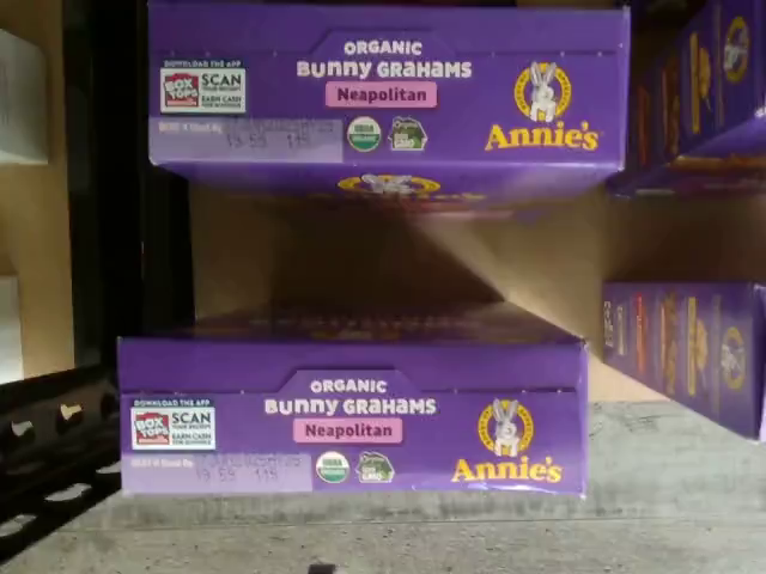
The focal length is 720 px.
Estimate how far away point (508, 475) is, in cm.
20.5
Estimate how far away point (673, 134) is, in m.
0.283
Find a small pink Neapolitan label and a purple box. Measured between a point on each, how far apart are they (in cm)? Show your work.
Small pink Neapolitan label: at (341, 95), depth ≈ 20.6 cm
Purple box: at (467, 400), depth ≈ 20.5 cm
Gap across the image ≈ 9.4 cm
Depth gap = 20.6 - 20.5 = 0.1 cm
Distance = sqrt(gap across the image^2 + depth gap^2) = sqrt(9.4^2 + 0.1^2) = 9.4 cm
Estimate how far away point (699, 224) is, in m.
0.395
